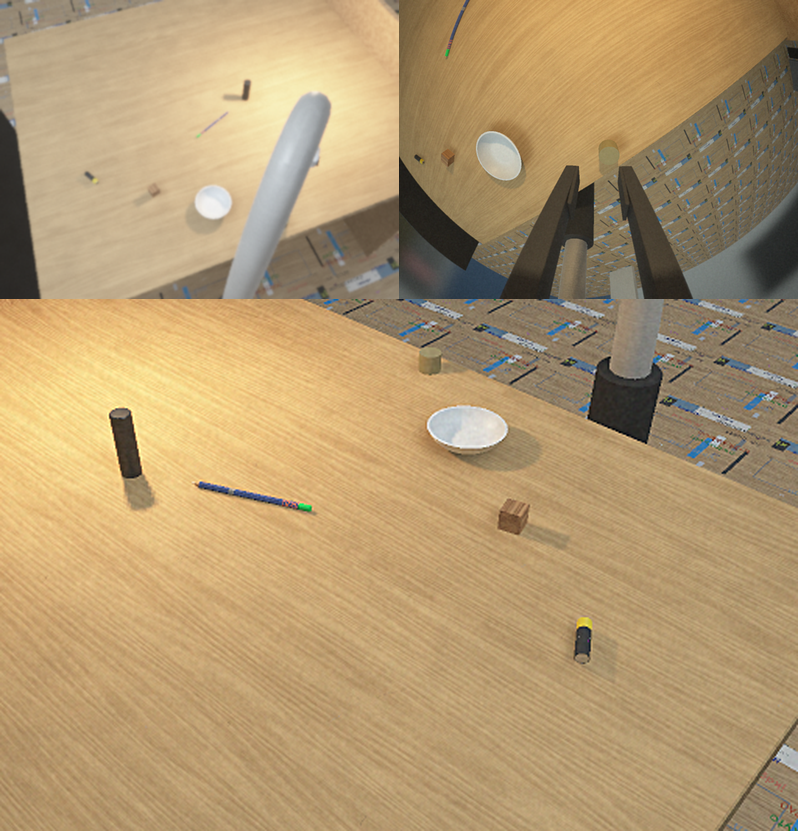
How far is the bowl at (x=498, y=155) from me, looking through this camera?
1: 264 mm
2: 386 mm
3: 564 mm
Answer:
1
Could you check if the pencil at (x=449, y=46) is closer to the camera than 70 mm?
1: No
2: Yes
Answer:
1
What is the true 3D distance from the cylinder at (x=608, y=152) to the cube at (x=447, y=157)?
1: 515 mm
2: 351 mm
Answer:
2
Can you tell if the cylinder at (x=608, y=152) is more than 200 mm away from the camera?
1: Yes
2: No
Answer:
1
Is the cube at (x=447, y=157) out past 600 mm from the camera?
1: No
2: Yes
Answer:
1
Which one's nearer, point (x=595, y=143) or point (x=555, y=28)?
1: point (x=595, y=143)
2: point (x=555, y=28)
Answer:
2
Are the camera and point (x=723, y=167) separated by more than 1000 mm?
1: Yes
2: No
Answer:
1
